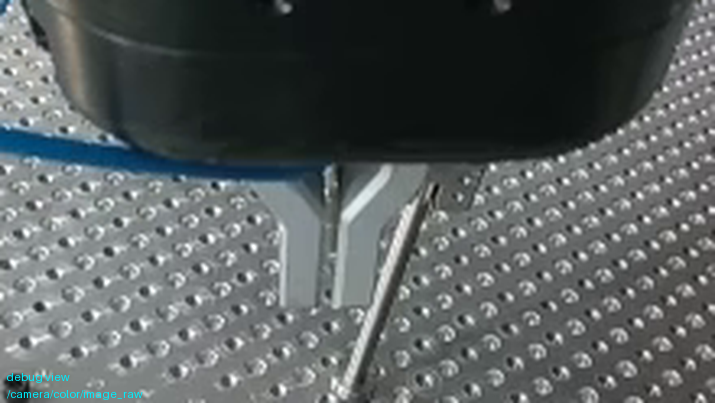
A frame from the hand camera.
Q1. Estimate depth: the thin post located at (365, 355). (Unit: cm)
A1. 38.7

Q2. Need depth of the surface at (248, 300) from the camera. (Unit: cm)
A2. 42.4

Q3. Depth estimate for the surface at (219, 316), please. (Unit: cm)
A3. 41.2

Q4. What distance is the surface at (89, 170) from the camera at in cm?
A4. 46.5

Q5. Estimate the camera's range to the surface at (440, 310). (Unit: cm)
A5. 44.9

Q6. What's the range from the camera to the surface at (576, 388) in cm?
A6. 43.1

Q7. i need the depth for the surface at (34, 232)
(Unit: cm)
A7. 42.4

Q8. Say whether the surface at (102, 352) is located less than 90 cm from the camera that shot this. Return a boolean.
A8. true

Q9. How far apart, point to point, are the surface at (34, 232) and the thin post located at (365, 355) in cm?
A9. 15.7

